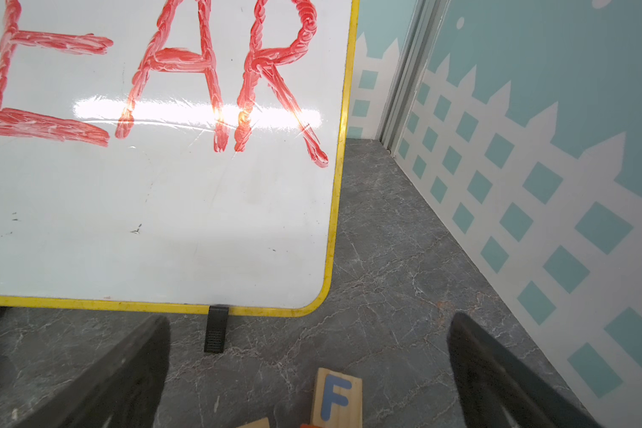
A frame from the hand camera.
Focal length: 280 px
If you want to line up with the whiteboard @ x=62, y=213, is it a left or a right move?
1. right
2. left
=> 2
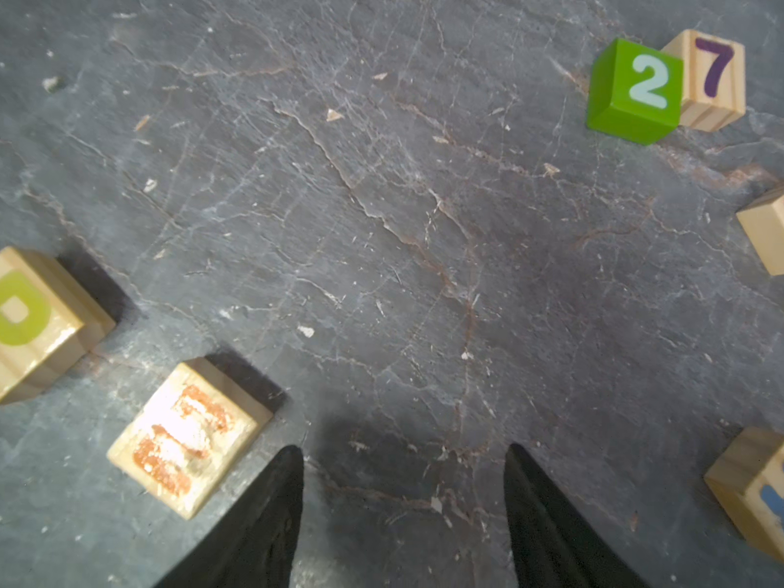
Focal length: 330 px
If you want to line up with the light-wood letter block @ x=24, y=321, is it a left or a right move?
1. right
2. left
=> 2
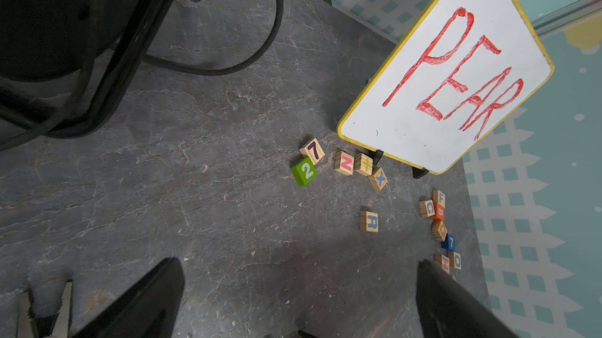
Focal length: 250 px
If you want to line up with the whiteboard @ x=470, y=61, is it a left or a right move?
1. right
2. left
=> 1
